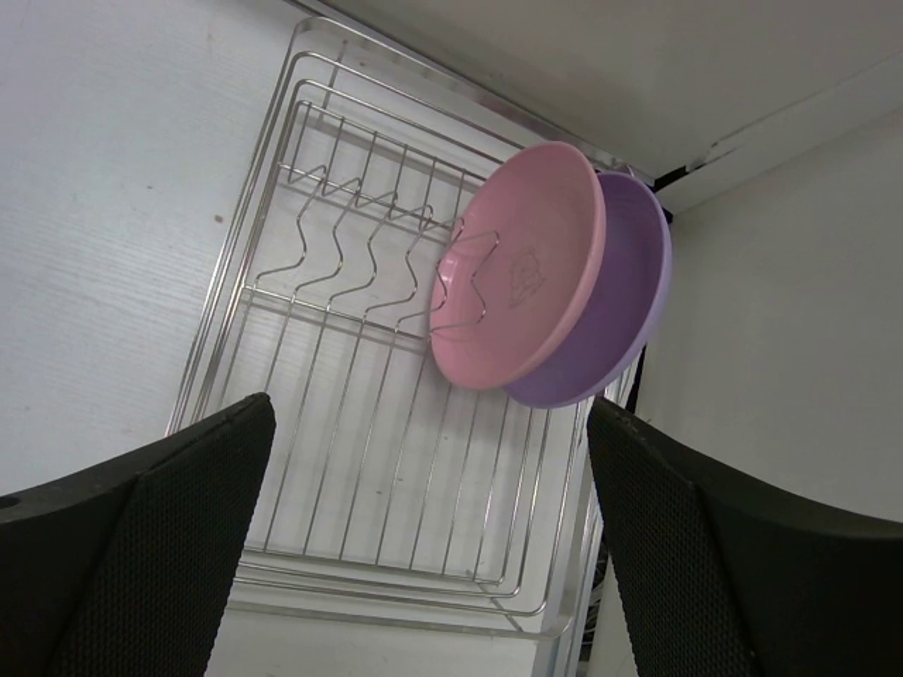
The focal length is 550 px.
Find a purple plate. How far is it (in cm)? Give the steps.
Pixel: (610, 334)
Edges: (558, 405), (652, 193)
Apparent size = √((652 - 558)² + (405 - 193)²) = 232 px
True size ≈ 16.6 cm
Depth = focal length · true size / apparent size = 550 · 16.6 / 232 = 39.4 cm
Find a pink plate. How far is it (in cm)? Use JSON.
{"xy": [518, 268], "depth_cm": 44.2}
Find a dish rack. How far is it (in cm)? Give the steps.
Pixel: (428, 504)
Edges: (371, 622), (425, 63)
Apparent size = √((425 - 371)² + (622 - 63)²) = 562 px
True size ≈ 52.1 cm
Depth = focal length · true size / apparent size = 550 · 52.1 / 562 = 51.0 cm
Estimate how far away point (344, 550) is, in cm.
46.2
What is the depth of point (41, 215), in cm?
40.5
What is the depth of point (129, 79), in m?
0.439
